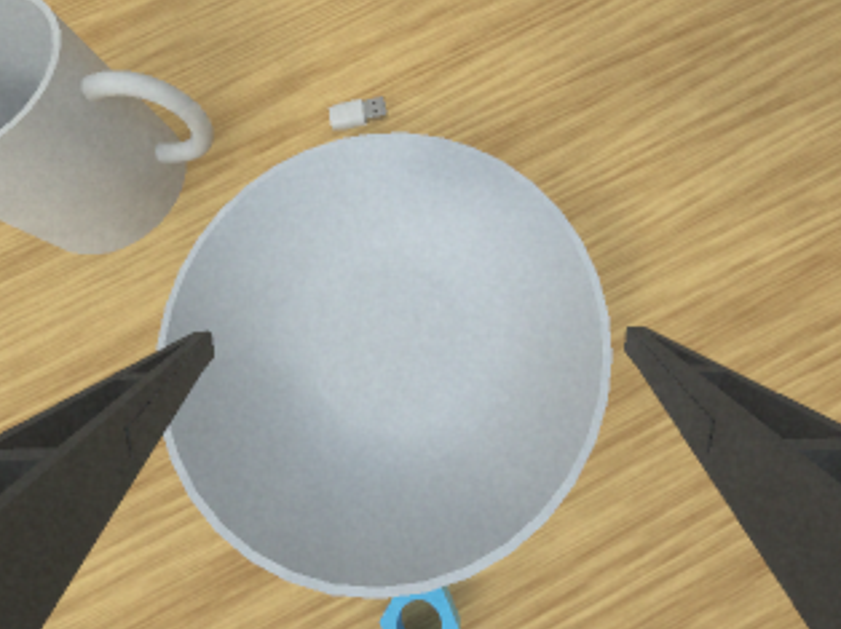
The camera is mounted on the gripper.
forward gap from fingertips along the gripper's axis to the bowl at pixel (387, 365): 0.086 m
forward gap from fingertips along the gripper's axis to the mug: 0.086 m
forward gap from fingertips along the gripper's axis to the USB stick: 0.162 m
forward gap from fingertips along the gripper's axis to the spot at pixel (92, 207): 0.111 m
